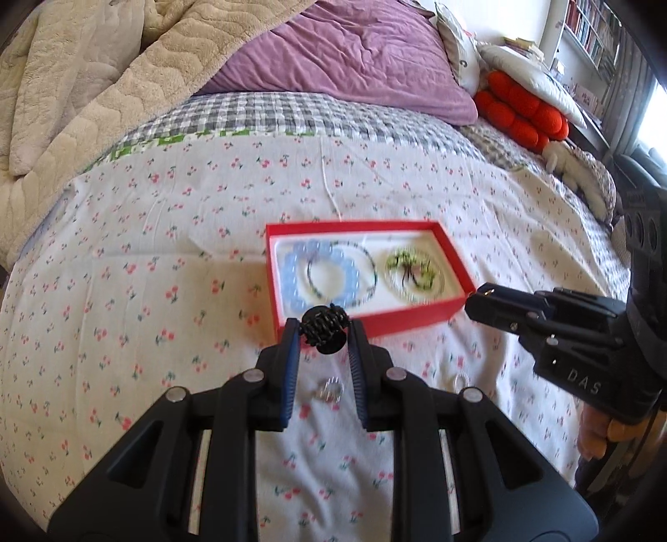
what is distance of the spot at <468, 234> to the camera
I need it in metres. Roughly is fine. 0.33 metres
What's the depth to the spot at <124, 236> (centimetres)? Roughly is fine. 22 centimetres
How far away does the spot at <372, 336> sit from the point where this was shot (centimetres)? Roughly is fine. 21 centimetres
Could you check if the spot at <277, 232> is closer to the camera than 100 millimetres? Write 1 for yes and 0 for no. 0
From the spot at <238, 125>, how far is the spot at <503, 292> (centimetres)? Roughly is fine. 39 centimetres
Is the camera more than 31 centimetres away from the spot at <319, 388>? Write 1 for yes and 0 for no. 0
